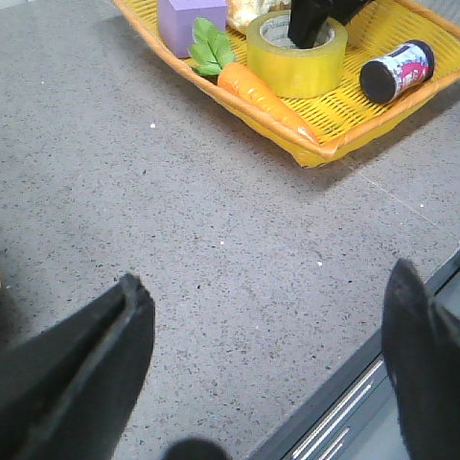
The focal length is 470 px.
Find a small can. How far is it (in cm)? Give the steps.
Position in the image: (408, 66)
Opposite edges: (362, 89), (432, 53)
Size in pixels = √((432 - 362)² + (89 - 53)²) = 79 px
True size ≈ 8.5 cm
Depth = focal length · true size / size in pixels = 470 · 8.5 / 79 = 50.6 cm
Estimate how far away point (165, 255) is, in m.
0.368
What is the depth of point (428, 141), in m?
0.490
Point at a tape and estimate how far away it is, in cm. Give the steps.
Position in the image: (295, 72)
Opposite edges: (247, 49), (342, 61)
Size in pixels = √((342 - 247)² + (61 - 49)²) = 96 px
True size ≈ 10.3 cm
Depth = focal length · true size / size in pixels = 470 · 10.3 / 96 = 50.4 cm
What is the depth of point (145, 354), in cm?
10.1
